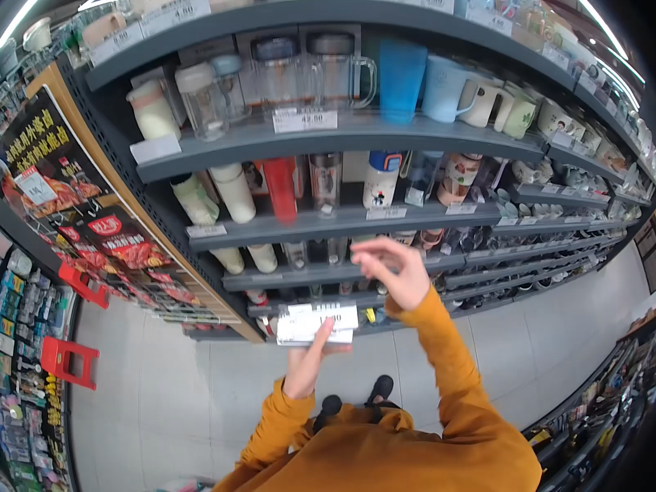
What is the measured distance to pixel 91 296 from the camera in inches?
55.51

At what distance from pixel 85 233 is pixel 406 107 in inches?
27.65

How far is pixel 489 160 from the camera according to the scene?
551 mm

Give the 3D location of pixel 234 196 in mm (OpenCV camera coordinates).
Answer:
(-208, -111, 527)

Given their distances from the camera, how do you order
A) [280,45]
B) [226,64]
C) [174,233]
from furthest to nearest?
[174,233], [226,64], [280,45]

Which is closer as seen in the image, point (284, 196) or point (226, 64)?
point (226, 64)

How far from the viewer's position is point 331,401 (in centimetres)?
128.1

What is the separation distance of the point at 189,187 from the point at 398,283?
454 mm

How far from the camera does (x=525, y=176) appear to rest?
531 mm

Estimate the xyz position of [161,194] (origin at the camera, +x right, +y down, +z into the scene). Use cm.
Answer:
(-35.1, -11.4, 44.2)

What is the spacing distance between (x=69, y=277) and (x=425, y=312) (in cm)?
228.1

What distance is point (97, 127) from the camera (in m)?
0.241

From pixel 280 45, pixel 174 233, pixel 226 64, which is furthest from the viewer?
pixel 174 233

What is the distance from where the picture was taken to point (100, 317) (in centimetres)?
149.2

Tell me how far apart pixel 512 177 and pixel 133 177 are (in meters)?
0.950

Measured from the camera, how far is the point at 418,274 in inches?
12.19

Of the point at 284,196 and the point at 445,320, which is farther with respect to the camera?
the point at 284,196

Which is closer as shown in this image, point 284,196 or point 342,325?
point 342,325

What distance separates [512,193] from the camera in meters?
0.573

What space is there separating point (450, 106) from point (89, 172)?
665mm

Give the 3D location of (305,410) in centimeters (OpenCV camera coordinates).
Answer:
(-2.7, 24.7, 31.9)

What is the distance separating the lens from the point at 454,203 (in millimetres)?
594

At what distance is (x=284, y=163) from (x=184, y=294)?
1.561ft
